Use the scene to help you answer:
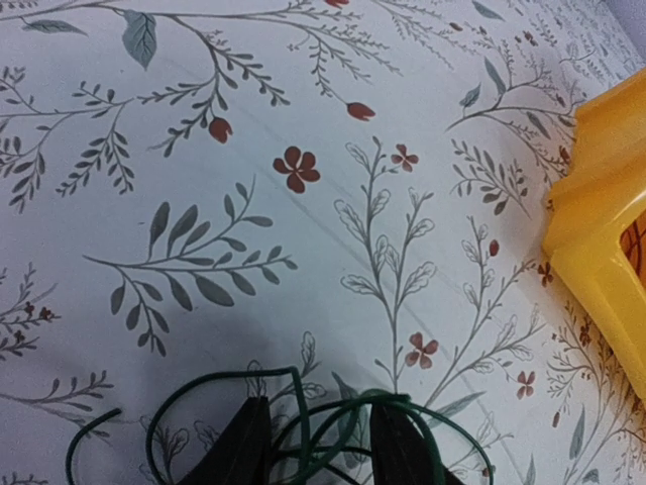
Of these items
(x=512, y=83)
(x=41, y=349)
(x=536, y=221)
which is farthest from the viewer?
(x=512, y=83)

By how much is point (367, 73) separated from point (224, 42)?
0.06 m

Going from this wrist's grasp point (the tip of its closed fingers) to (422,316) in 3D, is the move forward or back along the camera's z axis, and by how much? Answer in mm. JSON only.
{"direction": "forward", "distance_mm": 26}

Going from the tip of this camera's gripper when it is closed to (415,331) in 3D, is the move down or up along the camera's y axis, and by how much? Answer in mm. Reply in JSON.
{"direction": "up", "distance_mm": 18}

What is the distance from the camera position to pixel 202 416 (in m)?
0.09

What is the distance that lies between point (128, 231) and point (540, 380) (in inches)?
7.15

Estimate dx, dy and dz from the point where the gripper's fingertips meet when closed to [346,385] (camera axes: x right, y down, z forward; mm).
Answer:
(8, -3, 13)

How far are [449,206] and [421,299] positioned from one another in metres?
0.04

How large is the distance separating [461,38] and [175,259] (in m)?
0.20

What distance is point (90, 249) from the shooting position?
93mm

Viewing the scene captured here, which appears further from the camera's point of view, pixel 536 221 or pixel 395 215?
pixel 536 221

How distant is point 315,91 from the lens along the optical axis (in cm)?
13.0

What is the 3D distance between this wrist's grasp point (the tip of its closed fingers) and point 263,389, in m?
0.02

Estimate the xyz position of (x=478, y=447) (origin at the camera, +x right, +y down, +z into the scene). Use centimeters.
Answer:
(6.6, 8.6, 11.4)

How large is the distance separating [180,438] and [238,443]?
35 mm

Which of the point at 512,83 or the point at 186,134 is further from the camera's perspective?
the point at 512,83

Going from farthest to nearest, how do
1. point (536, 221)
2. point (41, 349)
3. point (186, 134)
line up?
point (536, 221) → point (186, 134) → point (41, 349)

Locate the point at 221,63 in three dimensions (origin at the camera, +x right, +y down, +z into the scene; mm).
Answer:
(-39, -70, 122)

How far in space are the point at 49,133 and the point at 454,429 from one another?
0.622 ft

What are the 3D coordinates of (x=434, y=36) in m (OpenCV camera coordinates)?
(0.065, -0.113, 0.164)

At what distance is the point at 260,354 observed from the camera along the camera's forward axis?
0.10 meters

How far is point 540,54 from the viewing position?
0.20m

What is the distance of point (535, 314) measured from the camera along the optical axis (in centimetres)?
13.7

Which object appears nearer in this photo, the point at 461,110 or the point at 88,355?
the point at 88,355

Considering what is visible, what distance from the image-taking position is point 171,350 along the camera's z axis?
9.4 centimetres

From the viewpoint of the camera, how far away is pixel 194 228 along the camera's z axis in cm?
10.5

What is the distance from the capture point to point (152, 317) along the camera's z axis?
0.310 feet
